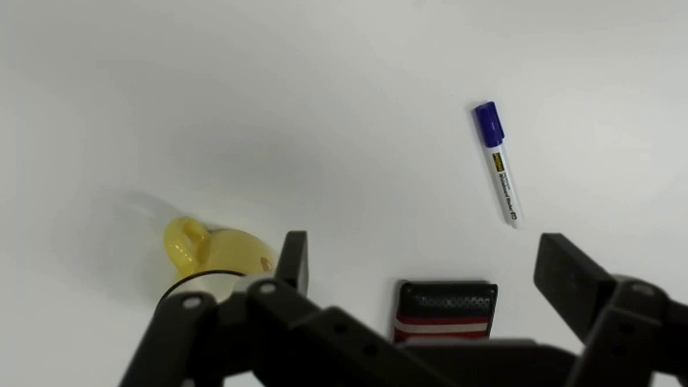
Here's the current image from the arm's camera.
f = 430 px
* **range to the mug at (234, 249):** 35.3 centimetres
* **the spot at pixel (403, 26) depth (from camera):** 35.4 centimetres
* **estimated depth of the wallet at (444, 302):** 43.7 centimetres
